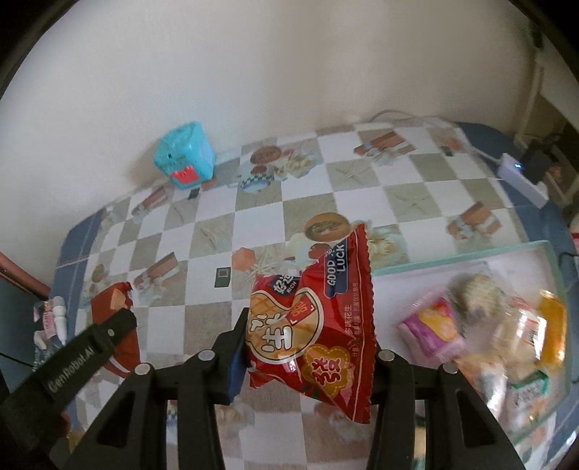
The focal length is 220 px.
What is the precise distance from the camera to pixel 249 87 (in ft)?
0.90

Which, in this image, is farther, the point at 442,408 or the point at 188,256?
the point at 188,256

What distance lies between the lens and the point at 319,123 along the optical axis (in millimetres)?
345

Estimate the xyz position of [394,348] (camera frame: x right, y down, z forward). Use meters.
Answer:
(0.095, 0.088, 0.182)

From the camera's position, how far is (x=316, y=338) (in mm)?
81

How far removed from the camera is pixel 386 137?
0.31 m

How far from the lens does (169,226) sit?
31.7 centimetres

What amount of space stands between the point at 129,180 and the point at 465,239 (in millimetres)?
616

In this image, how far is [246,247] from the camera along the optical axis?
266mm

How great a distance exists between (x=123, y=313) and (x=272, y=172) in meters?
0.27

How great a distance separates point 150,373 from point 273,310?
5.9cm

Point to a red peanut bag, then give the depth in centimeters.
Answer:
(314, 321), 8.5 centimeters

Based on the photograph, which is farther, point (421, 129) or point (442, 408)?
point (421, 129)

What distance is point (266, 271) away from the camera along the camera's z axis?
24.7 cm

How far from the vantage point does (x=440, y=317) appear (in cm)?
15.6

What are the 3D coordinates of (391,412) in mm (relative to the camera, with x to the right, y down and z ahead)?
(29, 46, 48)

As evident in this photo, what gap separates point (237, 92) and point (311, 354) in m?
0.37

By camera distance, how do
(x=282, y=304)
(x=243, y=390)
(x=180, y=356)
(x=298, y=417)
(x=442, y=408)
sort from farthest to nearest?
(x=180, y=356), (x=243, y=390), (x=298, y=417), (x=282, y=304), (x=442, y=408)
